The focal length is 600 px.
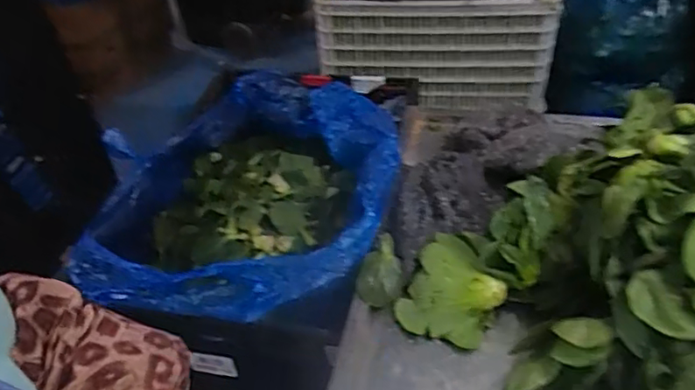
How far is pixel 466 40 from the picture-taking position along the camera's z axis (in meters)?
1.546

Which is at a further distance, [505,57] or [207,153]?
[505,57]

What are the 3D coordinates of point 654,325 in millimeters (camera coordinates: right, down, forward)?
(248, 106, 484)

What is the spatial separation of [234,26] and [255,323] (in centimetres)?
216.7

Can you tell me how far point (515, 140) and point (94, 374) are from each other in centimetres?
60.5

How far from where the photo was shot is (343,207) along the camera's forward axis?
921 millimetres

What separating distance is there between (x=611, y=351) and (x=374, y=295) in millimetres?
250

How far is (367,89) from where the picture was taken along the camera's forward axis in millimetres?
1125

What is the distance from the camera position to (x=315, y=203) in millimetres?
944

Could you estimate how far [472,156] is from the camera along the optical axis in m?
0.803

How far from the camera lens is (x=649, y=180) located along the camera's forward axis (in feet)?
1.837

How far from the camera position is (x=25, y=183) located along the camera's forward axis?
163.2 centimetres

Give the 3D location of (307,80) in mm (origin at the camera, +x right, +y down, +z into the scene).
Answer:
(-75, -216, 1124)

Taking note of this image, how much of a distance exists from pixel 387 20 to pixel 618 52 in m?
0.641

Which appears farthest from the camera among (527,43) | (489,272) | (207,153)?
(527,43)

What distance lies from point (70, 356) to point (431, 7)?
1293 mm

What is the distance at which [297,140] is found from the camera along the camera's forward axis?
1.087 meters

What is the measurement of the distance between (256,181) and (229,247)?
0.156m

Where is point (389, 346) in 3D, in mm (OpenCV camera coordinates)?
(45, 164, 647)

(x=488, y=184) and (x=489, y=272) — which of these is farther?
(x=488, y=184)

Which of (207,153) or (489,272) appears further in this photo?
(207,153)

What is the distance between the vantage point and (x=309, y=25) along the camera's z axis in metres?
2.881

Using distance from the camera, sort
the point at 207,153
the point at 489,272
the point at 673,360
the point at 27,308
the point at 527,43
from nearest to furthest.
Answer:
the point at 27,308 < the point at 673,360 < the point at 489,272 < the point at 207,153 < the point at 527,43
